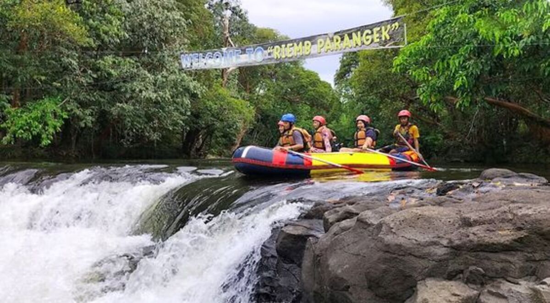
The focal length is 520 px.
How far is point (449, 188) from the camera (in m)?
5.941
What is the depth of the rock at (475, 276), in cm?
321.9
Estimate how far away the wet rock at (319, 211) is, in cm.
548.4
